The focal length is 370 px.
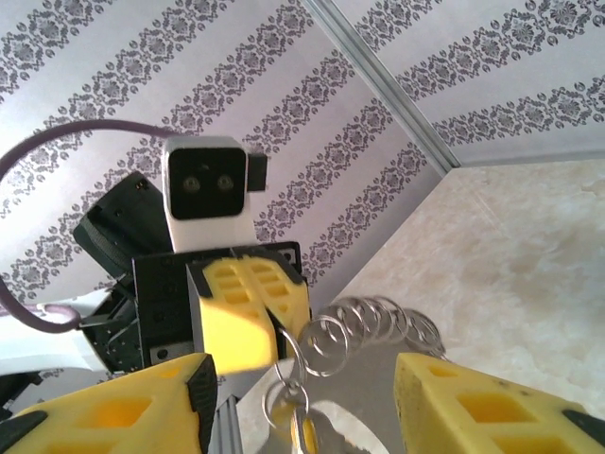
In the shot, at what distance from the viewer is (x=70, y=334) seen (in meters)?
0.312

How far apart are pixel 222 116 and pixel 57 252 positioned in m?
0.413

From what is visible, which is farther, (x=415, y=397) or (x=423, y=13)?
(x=423, y=13)

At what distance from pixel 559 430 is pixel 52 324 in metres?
0.346

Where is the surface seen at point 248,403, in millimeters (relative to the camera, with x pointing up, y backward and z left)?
(-348, -747, 110)

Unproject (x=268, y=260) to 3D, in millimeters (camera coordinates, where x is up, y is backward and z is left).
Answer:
(-16, -200, 18)

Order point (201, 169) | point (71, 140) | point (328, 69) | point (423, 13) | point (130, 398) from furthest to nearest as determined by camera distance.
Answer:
point (328, 69) → point (71, 140) → point (423, 13) → point (201, 169) → point (130, 398)

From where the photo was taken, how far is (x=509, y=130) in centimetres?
66.9

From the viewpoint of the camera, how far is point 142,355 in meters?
0.205

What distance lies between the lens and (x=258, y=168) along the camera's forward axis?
21.6 centimetres

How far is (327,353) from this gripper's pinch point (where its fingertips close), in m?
0.064

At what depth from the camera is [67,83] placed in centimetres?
67.5

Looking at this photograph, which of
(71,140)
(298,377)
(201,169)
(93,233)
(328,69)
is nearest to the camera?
(298,377)

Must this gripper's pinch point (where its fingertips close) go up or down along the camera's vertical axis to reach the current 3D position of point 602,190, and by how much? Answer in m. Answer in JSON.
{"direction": "up", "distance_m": 0.088}

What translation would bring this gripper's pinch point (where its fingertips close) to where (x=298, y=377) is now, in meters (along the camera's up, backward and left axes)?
(-0.024, -0.057, 0.002)

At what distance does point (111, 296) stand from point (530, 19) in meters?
0.604

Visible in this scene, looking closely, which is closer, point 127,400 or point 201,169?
point 127,400

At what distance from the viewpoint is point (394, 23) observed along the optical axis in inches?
26.66

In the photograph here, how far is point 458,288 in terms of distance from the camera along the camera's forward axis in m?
0.549

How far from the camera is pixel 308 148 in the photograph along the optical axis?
0.809m

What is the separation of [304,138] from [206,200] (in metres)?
0.628

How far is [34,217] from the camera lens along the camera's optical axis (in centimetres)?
68.7

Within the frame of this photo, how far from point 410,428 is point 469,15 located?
63.6 cm

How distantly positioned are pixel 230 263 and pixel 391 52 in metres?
0.701

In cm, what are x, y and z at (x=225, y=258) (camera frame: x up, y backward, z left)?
(-1.5, -19.6, 4.1)

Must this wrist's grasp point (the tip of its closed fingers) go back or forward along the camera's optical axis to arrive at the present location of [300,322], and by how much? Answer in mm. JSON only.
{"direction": "forward", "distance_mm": 66}

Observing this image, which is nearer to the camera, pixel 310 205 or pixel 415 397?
pixel 415 397
